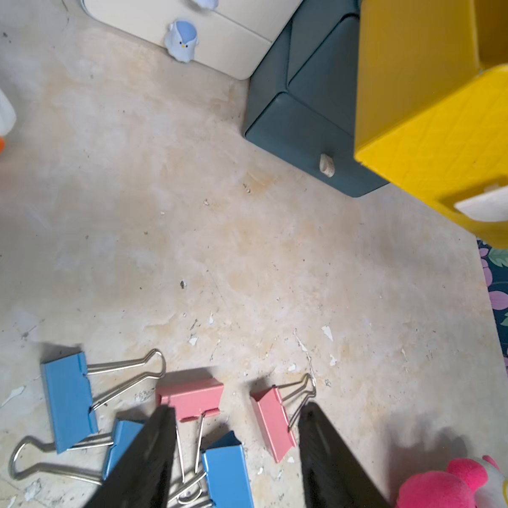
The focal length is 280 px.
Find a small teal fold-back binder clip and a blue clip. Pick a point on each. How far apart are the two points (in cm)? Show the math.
Small teal fold-back binder clip: at (67, 373), depth ≈ 18.7 cm
Blue clip: at (225, 466), depth ≈ 21.7 cm
Difference in the image plane ≈ 13.0 cm
Depth difference = 21.7 − 18.7 = 3.0 cm
Distance = √(difference in the image plane² + depth difference²) = √(13.0² + 3.0²) = 13.3 cm
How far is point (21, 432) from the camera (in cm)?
17.8
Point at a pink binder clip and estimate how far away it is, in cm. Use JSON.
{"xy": [268, 401], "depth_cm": 25.1}
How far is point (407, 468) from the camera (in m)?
0.340
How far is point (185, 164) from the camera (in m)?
0.278
